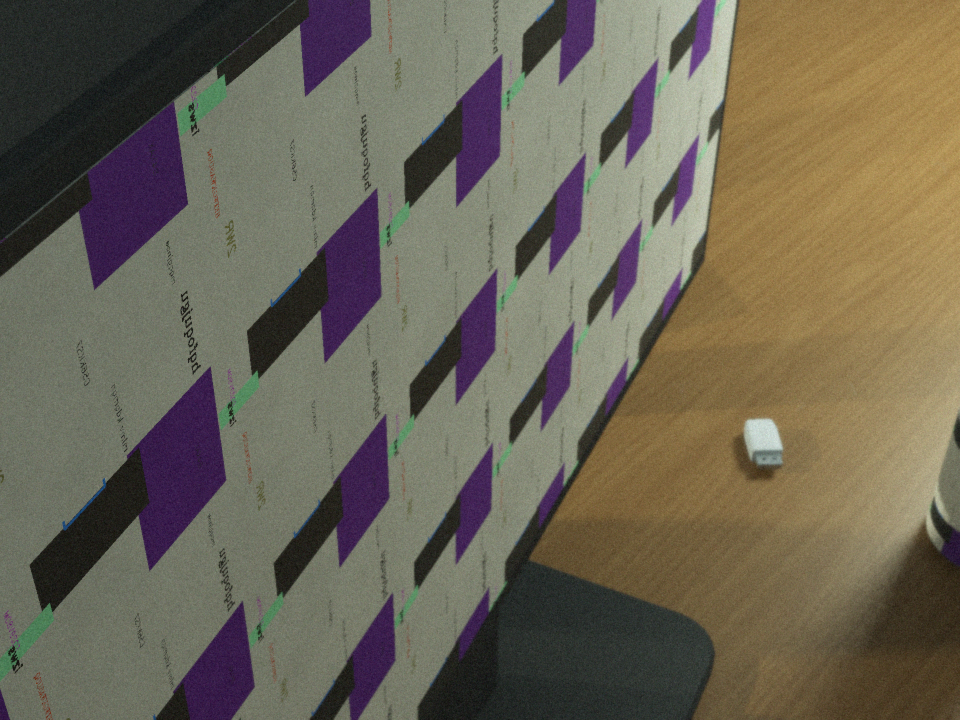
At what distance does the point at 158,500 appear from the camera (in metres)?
0.339

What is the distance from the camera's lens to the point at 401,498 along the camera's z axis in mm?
488

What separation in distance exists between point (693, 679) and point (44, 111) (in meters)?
1.485

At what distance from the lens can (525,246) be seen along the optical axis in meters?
0.533

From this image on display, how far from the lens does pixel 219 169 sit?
0.322 metres

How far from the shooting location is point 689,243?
2.583 ft

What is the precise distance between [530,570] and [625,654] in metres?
0.071

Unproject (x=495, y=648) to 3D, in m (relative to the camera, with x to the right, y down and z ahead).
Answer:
(0.007, 0.135, 0.696)

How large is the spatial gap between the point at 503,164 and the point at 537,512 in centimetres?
21.4

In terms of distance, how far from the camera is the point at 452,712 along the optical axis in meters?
0.658

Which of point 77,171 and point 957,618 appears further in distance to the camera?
point 957,618

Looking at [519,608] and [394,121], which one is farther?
[519,608]

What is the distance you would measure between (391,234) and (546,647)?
1.206ft

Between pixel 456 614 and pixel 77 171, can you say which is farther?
pixel 456 614

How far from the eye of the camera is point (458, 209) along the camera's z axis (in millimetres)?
461

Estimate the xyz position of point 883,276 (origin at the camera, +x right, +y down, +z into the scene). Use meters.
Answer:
(0.268, -0.055, 0.988)

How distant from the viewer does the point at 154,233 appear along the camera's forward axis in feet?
1.003
